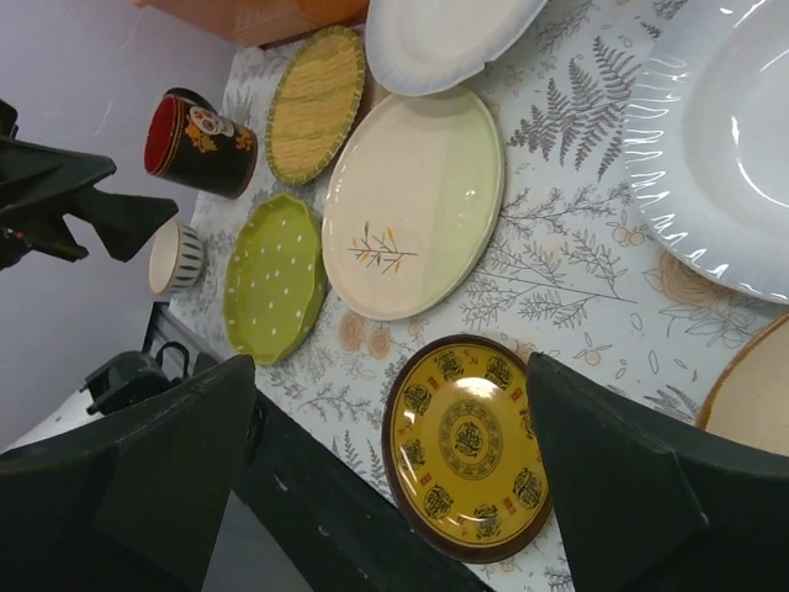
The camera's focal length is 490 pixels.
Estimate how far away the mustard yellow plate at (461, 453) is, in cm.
32.4
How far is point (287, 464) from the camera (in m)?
0.502
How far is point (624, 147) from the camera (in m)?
0.260
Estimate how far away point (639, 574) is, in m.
0.081
